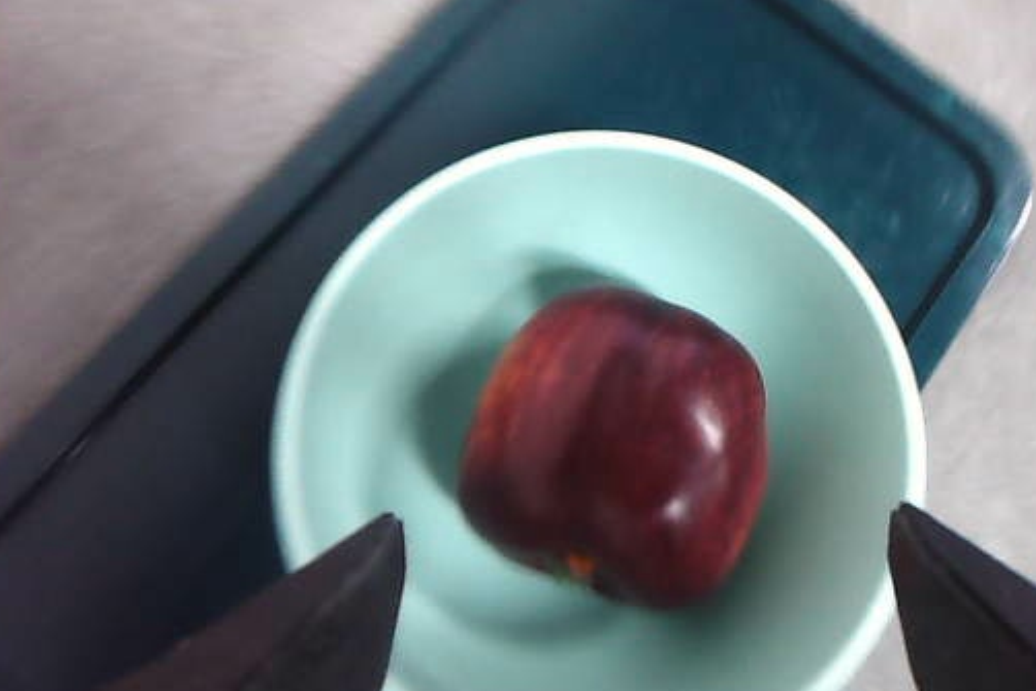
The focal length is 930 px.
right or left: where does the plum have to go to get to the bowl at column 349, row 413?
A: left
B: right
A
Is the plum narrow enough to fit between gripper fingers opened all the way to 4 centimetres?
A: Yes
B: No
B
